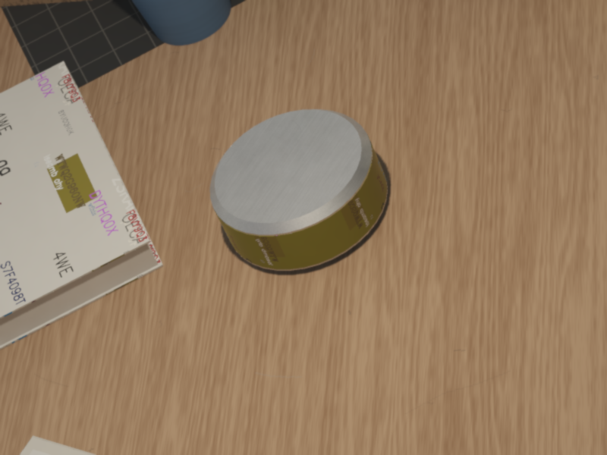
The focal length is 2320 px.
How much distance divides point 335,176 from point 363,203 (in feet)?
0.06

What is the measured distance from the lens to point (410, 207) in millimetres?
1154

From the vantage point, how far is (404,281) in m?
1.12

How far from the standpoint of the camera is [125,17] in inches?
52.44

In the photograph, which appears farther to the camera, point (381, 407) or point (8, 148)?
point (8, 148)

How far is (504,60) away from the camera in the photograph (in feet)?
3.95

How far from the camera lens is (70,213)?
120.2 cm

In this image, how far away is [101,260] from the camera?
46.07 inches

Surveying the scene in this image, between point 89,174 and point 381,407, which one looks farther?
point 89,174

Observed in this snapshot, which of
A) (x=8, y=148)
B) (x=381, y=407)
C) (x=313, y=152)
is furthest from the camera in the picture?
(x=8, y=148)

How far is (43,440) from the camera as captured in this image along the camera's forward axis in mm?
1107

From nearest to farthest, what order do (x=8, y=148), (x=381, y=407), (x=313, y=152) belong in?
1. (x=381, y=407)
2. (x=313, y=152)
3. (x=8, y=148)

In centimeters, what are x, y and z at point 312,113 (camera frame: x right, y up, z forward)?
(0.5, 5.8, 117.1)

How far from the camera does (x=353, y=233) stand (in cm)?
113.8

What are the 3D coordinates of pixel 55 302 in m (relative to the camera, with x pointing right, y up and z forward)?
(-0.126, -0.038, 1.174)

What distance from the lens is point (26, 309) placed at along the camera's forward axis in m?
1.17

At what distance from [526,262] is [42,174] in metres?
0.28

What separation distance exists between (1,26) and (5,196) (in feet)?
0.56

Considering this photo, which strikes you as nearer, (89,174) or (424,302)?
(424,302)

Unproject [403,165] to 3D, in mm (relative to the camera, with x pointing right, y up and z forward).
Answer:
(51, 31, 1176)

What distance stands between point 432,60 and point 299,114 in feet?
0.30

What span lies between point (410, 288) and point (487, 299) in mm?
41

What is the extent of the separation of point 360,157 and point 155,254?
12.5 cm
